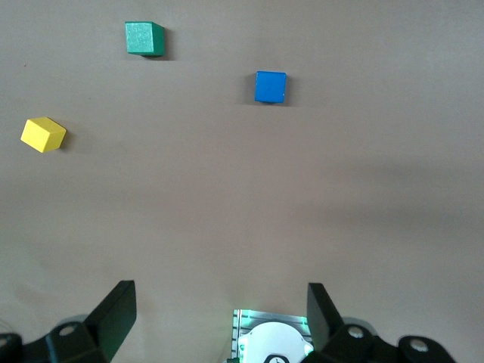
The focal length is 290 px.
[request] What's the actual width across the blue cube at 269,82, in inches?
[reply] About 1.9 in
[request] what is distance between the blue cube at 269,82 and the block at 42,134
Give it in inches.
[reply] About 17.8 in
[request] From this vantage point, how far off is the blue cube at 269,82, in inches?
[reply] About 19.6 in
